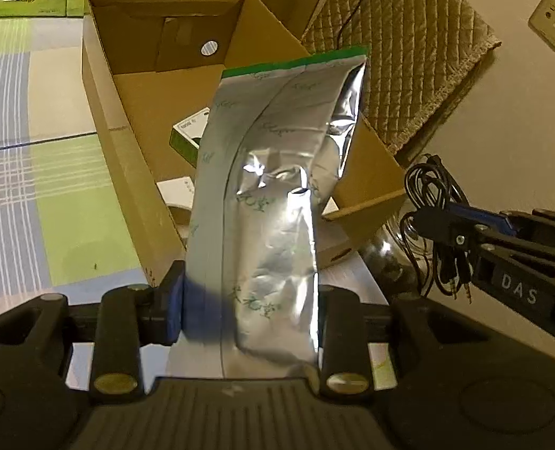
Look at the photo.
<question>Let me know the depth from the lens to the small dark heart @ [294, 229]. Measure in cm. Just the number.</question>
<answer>Small dark heart not visible</answer>
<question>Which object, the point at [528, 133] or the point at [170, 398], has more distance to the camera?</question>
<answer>point at [528, 133]</answer>
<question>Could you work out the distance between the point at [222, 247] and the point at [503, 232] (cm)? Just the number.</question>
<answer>16.5</answer>
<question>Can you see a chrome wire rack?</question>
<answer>No</answer>
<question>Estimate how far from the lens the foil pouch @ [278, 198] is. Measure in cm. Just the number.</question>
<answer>12.0</answer>
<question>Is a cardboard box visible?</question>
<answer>Yes</answer>
